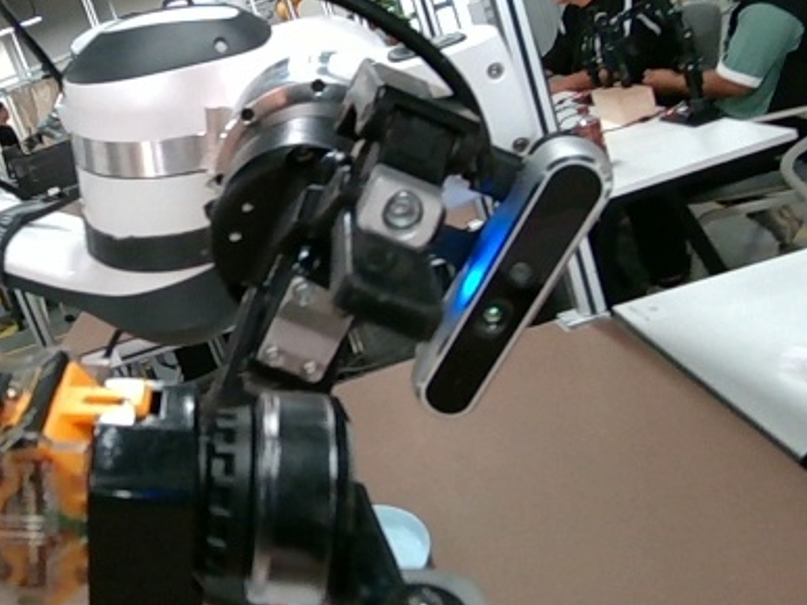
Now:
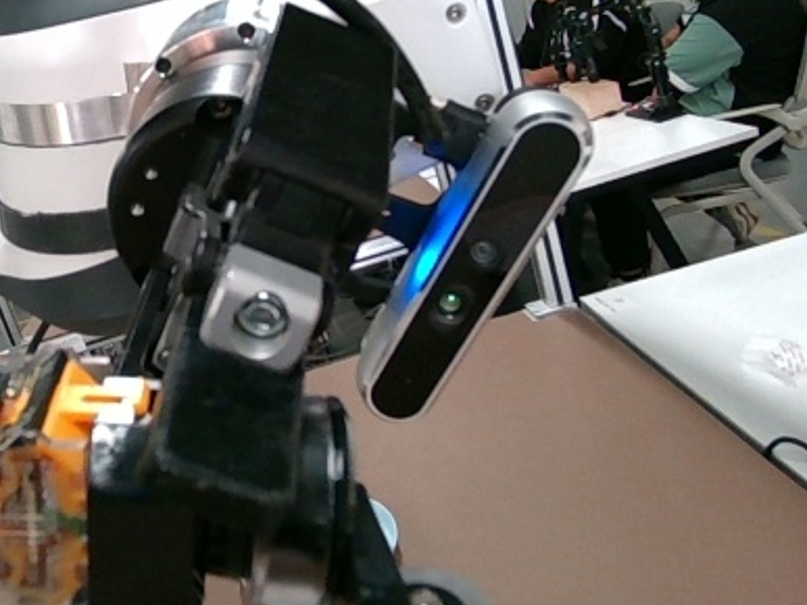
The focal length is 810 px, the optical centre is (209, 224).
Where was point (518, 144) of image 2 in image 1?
moved
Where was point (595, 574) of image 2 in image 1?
[627, 584]
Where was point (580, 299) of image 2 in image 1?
[614, 308]
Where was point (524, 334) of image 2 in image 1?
[557, 343]
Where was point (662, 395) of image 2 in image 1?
[695, 403]
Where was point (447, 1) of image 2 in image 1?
moved
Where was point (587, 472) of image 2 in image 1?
[619, 482]
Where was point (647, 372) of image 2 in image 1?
[681, 380]
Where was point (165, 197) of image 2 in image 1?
moved
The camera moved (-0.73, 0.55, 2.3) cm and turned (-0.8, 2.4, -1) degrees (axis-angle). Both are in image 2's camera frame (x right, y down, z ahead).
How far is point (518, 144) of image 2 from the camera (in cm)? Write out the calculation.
In image 1: it moved, so can't triangulate
Estimated depth ~ 18.6 cm
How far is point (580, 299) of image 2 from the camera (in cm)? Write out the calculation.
In image 1: (614, 308)
Lens distortion: small
Corrected for the turn = (614, 308) rotated by (0.8, -2.4, 1) degrees = (571, 302)
Disparity in x = 571 - 580 = -9 px, too small to triangulate
Estimated depth ~ 133.3 cm
